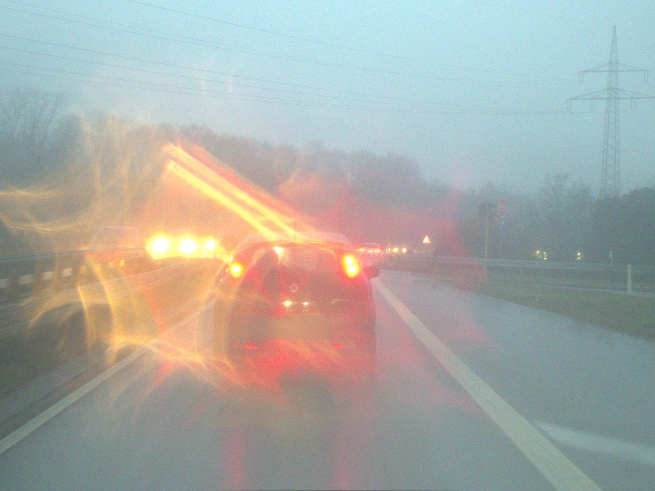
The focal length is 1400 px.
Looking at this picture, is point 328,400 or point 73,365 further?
point 73,365

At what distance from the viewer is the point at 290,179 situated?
13027 mm

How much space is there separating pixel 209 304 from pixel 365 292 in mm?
1443

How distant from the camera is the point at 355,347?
1299 cm

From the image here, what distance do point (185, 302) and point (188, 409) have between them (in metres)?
0.96

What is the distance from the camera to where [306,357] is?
42.3ft

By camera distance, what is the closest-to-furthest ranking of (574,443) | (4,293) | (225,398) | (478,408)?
(574,443) < (478,408) < (225,398) < (4,293)

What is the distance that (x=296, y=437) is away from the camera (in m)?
12.9

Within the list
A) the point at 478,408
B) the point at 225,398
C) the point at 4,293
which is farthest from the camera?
the point at 4,293

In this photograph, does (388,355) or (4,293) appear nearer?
(388,355)

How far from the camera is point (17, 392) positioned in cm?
1181

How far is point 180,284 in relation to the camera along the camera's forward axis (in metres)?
13.0

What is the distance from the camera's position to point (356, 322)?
12801 millimetres

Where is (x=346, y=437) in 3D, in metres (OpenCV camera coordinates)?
(0.17, 1.74, 12.77)

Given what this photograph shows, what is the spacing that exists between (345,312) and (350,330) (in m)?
0.17

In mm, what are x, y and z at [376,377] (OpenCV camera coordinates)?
(445, 1197, 12775)

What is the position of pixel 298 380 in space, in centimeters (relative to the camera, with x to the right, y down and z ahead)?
(-27, 123, 1289)

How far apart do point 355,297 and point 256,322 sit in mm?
953

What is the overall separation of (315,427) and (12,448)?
3909mm

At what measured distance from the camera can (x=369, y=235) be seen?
42.6ft

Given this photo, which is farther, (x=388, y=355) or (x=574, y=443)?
(x=388, y=355)

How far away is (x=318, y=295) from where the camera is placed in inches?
508

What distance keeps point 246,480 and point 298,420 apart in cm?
71
